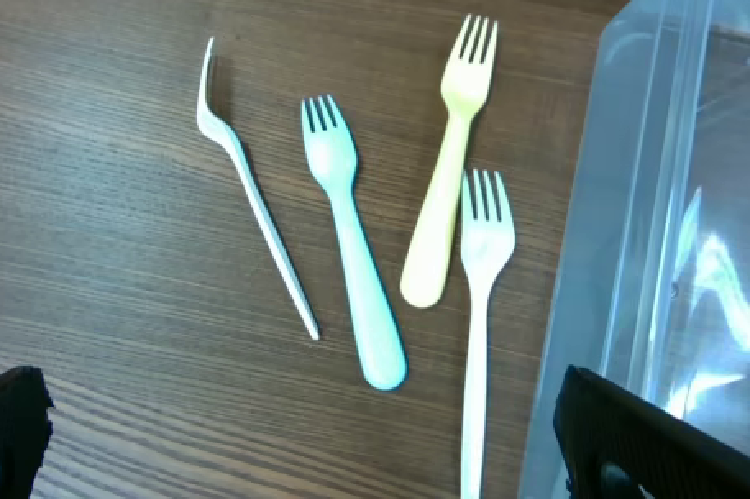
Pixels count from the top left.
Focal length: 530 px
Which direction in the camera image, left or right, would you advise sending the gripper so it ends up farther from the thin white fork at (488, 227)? left
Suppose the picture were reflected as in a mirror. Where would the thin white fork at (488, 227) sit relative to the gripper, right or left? left
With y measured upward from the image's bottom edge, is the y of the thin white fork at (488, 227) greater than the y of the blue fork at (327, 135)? no
